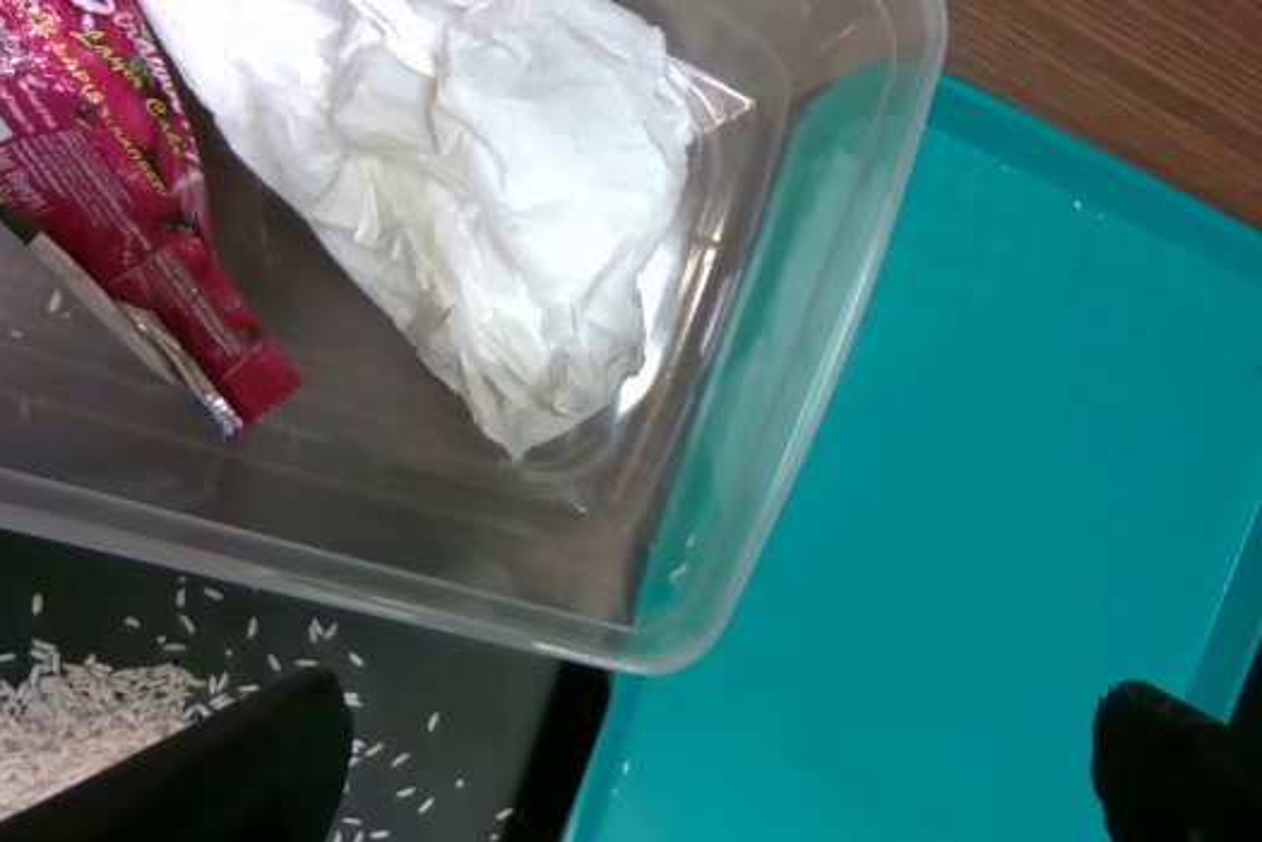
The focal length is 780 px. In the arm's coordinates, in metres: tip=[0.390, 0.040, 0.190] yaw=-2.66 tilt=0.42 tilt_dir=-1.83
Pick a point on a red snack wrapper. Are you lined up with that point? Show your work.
Red snack wrapper: at (75, 140)
Going straight down, the gripper lands at: (569, 450)
Error right in the image ~ -0.123 m
Error up in the image ~ 0.090 m
Image right, in the arm's axes = (cos(yaw), sin(yaw)) = (cos(-2.66), sin(-2.66)) = (-0.886, -0.463)
Image up, in the arm's axes = (-sin(yaw), cos(yaw)) = (0.463, -0.886)
Move = error right * image right + error up * image up = -0.123 * (-0.886, -0.463) + 0.090 * (0.463, -0.886) = (0.151, -0.023) m
Target = tip + move = (0.390, 0.040) + (0.151, -0.023) = (0.541, 0.017) m
Length of the move = sqrt(0.151**2 + (-0.023)**2) = 0.153 m
Lined up (within 0.02 m)? 0.153 >= 0.02, so no
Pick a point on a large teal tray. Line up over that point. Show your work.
Large teal tray: at (1030, 552)
Going straight down, the gripper lands at: (569, 450)
Error right in the image ~ 0.199 m
Error up in the image ~ -0.053 m
Image right, in the arm's axes = (cos(yaw), sin(yaw)) = (cos(-2.66), sin(-2.66)) = (-0.886, -0.463)
Image up, in the arm's axes = (-sin(yaw), cos(yaw)) = (0.463, -0.886)
Move = error right * image right + error up * image up = 0.199 * (-0.886, -0.463) + (-0.053) * (0.463, -0.886) = (-0.201, -0.045) m
Target = tip + move = (0.390, 0.040) + (-0.201, -0.045) = (0.189, -0.005) m
Length of the move = sqrt((-0.201)**2 + (-0.045)**2) = 0.206 m
Lined up already (within 0.02 m)? 0.206 >= 0.02, so no
